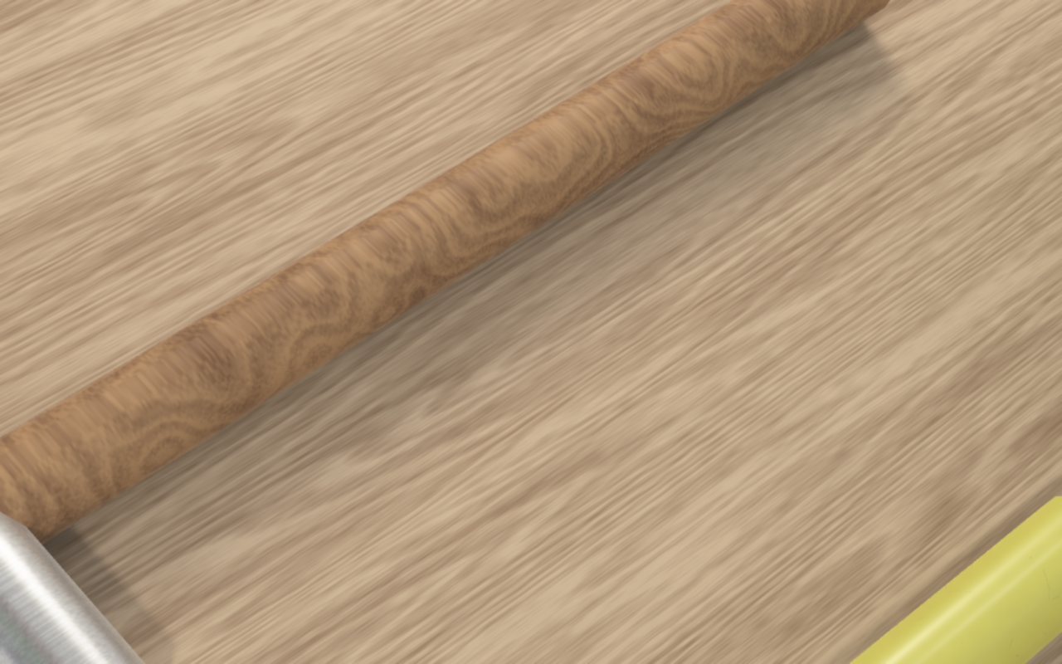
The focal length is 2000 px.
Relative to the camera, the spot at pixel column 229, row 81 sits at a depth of 21.4 in.
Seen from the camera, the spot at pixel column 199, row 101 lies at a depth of 21.1 in.
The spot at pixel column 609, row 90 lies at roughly 20.7 in from the camera.
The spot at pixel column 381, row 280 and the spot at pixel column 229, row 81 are 3.8 in apart.
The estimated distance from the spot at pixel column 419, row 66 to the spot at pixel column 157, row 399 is 5.9 in.
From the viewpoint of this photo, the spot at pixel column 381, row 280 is 18.9 in away.
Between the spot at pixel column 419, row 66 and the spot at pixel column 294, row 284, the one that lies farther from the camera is the spot at pixel column 419, row 66.
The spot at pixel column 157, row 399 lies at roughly 17.6 in from the camera.
